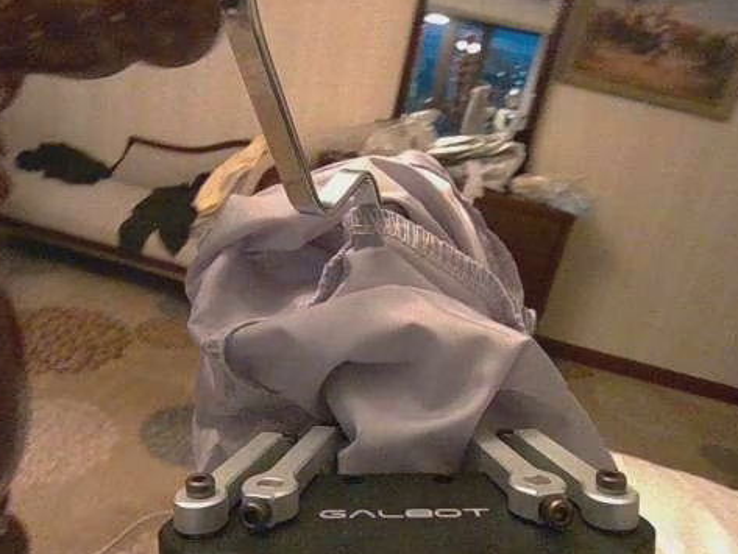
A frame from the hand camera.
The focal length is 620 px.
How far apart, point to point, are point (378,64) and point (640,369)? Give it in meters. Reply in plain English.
Roughly 2.2 m.
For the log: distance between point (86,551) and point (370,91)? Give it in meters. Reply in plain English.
I get 2.5 m.
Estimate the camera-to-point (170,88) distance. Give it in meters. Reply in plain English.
Around 3.4 m.
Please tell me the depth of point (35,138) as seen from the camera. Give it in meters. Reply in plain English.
3.6 m.
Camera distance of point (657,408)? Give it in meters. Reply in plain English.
Maybe 3.2 m.
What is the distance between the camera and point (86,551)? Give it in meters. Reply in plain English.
Approximately 1.6 m.
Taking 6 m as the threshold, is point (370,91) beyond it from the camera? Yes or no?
No.
